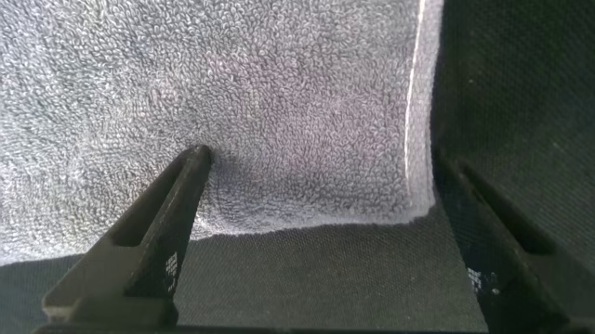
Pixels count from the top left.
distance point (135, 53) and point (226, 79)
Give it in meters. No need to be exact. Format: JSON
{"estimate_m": 0.03}
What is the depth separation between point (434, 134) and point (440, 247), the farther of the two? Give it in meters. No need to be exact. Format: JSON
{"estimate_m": 0.03}
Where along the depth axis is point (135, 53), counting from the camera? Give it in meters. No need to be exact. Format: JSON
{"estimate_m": 0.10}
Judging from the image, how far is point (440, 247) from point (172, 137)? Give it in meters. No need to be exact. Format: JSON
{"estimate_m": 0.13}
